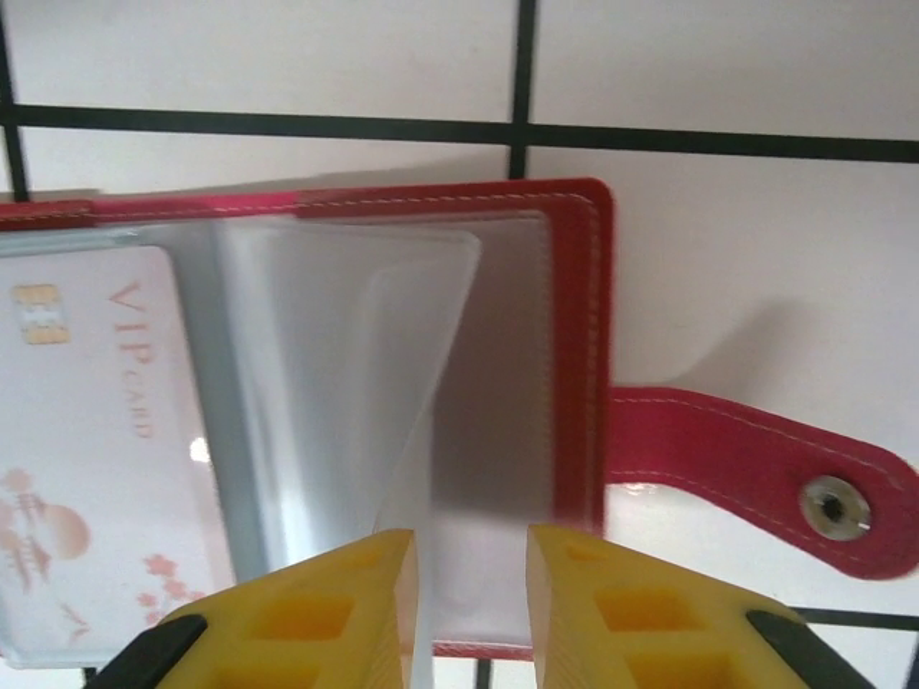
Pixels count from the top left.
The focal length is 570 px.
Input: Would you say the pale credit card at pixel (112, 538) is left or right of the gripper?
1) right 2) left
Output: 2) left
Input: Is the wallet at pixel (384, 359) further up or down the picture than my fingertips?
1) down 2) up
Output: 2) up
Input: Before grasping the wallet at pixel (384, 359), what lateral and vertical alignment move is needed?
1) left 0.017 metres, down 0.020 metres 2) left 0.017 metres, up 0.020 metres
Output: 2) left 0.017 metres, up 0.020 metres
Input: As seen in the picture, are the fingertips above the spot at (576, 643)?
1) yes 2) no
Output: 1) yes
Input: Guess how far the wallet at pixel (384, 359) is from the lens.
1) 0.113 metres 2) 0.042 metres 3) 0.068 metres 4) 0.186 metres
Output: 1) 0.113 metres
